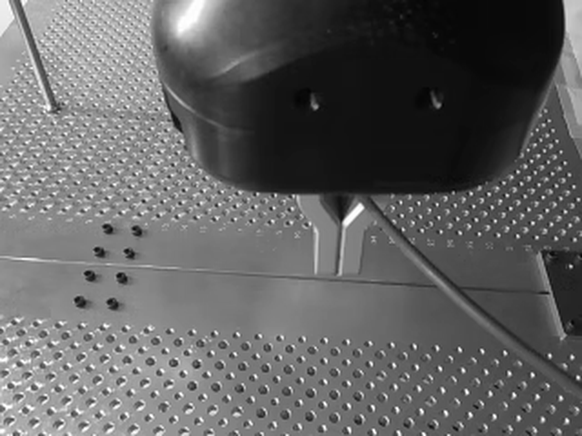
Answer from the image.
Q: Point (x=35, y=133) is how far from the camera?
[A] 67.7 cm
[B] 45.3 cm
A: A
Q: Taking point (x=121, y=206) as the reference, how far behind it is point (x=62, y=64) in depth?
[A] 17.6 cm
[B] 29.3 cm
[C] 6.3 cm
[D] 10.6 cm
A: A
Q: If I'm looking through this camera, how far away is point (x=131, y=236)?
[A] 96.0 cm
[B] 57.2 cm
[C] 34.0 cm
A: B
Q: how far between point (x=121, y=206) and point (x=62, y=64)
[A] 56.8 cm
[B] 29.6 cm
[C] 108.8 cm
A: B
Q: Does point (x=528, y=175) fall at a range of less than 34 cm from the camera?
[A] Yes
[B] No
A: B
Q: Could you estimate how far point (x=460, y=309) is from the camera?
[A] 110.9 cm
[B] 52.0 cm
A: B
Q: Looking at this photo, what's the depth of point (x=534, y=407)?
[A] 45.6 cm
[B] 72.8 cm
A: A
